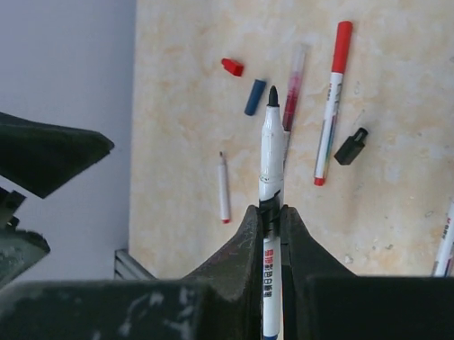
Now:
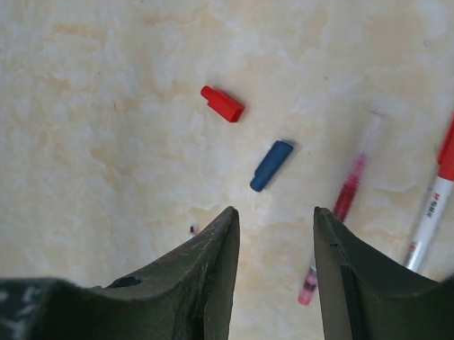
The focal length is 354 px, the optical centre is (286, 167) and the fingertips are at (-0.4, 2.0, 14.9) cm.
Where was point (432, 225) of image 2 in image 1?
[331, 106]
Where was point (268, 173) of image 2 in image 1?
[253, 102]
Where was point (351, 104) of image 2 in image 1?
[291, 45]
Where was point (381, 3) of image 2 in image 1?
out of view
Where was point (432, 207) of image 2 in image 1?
[329, 93]
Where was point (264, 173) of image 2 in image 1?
[250, 101]
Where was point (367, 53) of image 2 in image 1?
[296, 11]
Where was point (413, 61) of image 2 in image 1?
[318, 7]
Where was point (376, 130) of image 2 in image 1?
[301, 54]
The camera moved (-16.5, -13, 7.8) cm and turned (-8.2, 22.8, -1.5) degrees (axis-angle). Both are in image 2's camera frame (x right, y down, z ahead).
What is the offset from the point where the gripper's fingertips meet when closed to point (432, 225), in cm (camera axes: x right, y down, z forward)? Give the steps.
In image 1: (331, 106)
Lens distortion: small
Without the rotation = (331, 106) rotated by (8.2, -22.8, 1.5) degrees = (189, 48)
Shift in x = 189 − 432 = -243 px
Pixels from centre = 189 − 286 = -97 px
Depth = (focal length × move right − pixels from centre × move ahead) ÷ shift = (354 × (-16.5) − (-97) × 7.8) ÷ (-243) = (-5841 − (-756.6)) ÷ (-243) = -5084.4 ÷ (-243) = 20.9 cm
Right of the camera = (x − centre x) × depth ÷ focal length = (432 − 286) × 20.9 ÷ 354 = 8.6 cm
Down from the camera = (y − centre y) × depth ÷ focal length = (225 − 167) × 20.9 ÷ 354 = 3.4 cm
From the fingertips = (right, down, depth) − fingertips = (8.6, 3.4, 20.9) − (-0.4, 2.0, 14.9) = (9.0, 1.4, 6.0) cm
Between the fingers? no
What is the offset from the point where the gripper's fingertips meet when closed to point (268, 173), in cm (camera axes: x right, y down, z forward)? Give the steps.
In image 1: (253, 102)
Lens distortion: small
Without the rotation = (253, 102) rotated by (8.2, -22.8, 1.5) degrees = (95, 32)
Shift in x = 95 − 268 = -173 px
Pixels from centre = 95 − 286 = -191 px
Depth = (focal length × move right − pixels from centre × move ahead) ÷ shift = (354 × (-16.5) − (-191) × 7.8) ÷ (-173) = (-5841 − (-1489.8)) ÷ (-173) = -4351.2 ÷ (-173) = 25.2 cm
Right of the camera = (x − centre x) × depth ÷ focal length = (268 − 286) × 25.2 ÷ 354 = -1.3 cm
Down from the camera = (y − centre y) × depth ÷ focal length = (173 − 167) × 25.2 ÷ 354 = 0.4 cm
From the fingertips = (right, down, depth) − fingertips = (-1.3, 0.4, 25.2) − (-0.4, 2.0, 14.9) = (-0.9, -1.6, 10.3) cm
Between the fingers? no
